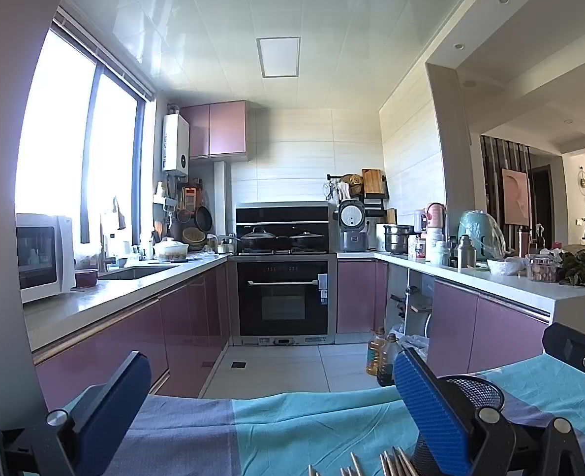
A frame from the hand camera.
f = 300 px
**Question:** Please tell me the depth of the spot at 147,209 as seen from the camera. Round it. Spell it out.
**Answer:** seven feet

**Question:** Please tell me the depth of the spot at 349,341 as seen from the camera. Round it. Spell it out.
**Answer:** eight feet

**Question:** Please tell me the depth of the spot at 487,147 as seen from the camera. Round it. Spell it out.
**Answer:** ten feet

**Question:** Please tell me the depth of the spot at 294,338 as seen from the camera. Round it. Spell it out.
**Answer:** eight feet

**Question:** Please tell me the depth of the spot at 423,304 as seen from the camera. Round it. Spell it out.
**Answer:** six feet

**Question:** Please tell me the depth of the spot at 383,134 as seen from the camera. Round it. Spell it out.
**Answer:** ten feet

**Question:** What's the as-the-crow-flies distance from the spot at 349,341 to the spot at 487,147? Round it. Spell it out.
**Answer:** ten feet

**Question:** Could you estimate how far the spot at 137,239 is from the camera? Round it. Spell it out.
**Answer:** seven feet

